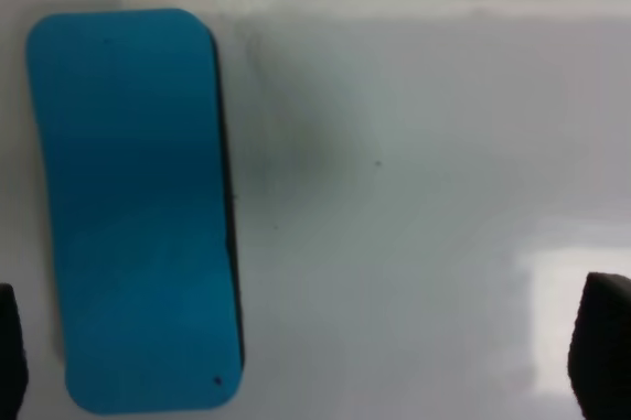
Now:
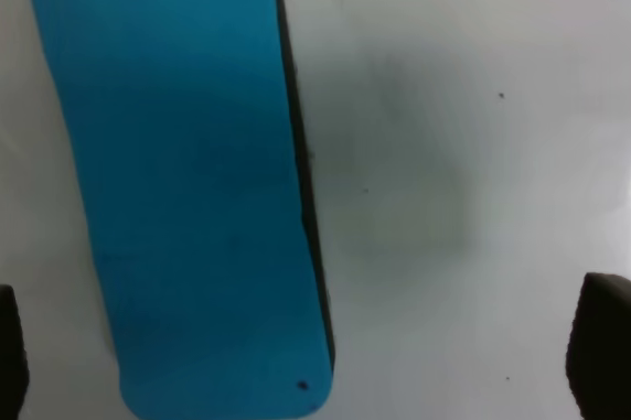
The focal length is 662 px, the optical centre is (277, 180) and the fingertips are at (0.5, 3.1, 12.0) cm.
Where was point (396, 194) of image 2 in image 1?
[300, 232]
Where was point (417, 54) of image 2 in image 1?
[319, 128]
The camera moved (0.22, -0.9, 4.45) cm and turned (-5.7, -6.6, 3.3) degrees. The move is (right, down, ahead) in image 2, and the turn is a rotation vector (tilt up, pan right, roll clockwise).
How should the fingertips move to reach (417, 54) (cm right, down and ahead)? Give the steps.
Match in image 1: (319, 128)
Lens distortion: small
Without the rotation = (319, 128) rotated by (5.7, 6.6, -3.3) degrees = (392, 55)
Disparity in x = 392 - 417 = -25 px
Pixels from centre = 392 - 277 = 115 px
Depth = (focal length · move right - pixels from centre · move ahead) / disparity = (662 · 0.22 - 115 · 4.45) / (-25) = (145.64 - 511.75) / (-25) = -366.11 / (-25) = 14.6 cm
Right of the camera = (x - centre x) · depth / focal length = (417 - 277) · 14.6 / 662 = 3.1 cm
Down from the camera = (y - centre y) · depth / focal length = (54 - 180) · 14.6 / 662 = -2.8 cm
From the fingertips = (right, down, depth) - fingertips = (3.1, -2.8, 14.6) - (0.5, 3.1, 12.0) = (2.6, -5.9, 2.6) cm
Between the fingers? no
